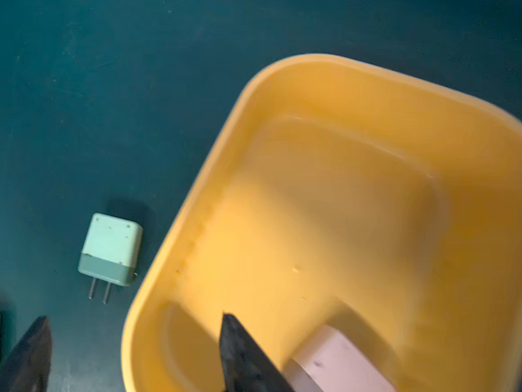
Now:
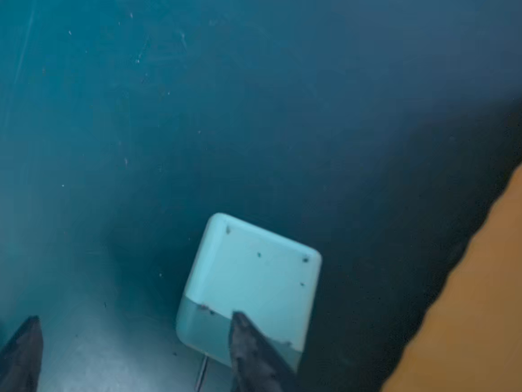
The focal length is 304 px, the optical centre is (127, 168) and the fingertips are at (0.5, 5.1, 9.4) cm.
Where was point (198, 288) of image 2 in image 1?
[86, 247]
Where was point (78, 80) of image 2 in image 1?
[36, 159]
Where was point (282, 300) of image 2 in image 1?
[118, 245]
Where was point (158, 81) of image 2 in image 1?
[76, 154]
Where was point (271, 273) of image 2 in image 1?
[114, 235]
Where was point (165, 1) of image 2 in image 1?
[78, 112]
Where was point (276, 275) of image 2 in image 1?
[116, 235]
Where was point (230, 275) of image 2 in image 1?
[98, 239]
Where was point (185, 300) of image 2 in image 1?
[82, 253]
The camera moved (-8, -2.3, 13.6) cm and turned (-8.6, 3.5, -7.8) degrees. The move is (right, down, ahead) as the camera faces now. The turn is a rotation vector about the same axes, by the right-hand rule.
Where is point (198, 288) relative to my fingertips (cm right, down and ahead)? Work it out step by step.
Same point in image 1: (86, 247)
Lens distortion: small
With the camera's turn undone = (86, 247) rotated by (8.6, -3.5, 7.8) degrees = (61, 193)
Shift in x = 61 − 198 = -137 px
Pixels from centre = 61 − 127 = -66 px
Depth = (focal length × move right − pixels from centre × move ahead) / shift = (304 × (-8) − (-66) × 13.6) / (-137) = (-2432 − (-897.6)) / (-137) = -1534.4 / (-137) = 11.2 cm
Right of the camera ≈ 2.6 cm
Down from the camera ≈ 4.1 cm
From the fingertips = (right, down, depth) − fingertips = (2.6, 4.1, 11.2) − (0.5, 5.1, 9.4) = (2.1, -1.0, 1.8) cm
If I closed now, would that point be between the fingertips? no
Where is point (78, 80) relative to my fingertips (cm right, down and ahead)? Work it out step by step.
Same point in image 1: (36, 159)
Lens distortion: small
With the camera's turn undone = (36, 159) rotated by (8.6, -3.5, 7.8) degrees = (19, 98)
Shift in x = 19 − 78 = -59 px
Pixels from centre = 19 − 127 = -108 px
Depth = (focal length × move right − pixels from centre × move ahead) / shift = (304 × (-8) − (-108) × 13.6) / (-59) = (-2432 − (-1468.8)) / (-59) = -963.2 / (-59) = 16.3 cm
Right of the camera ≈ -2.7 cm
Down from the camera ≈ -4.4 cm
From the fingertips = (right, down, depth) − fingertips = (-2.7, -4.4, 16.3) − (0.5, 5.1, 9.4) = (-3.2, -9.5, 6.9) cm
If I closed now, would that point be between the fingertips? no
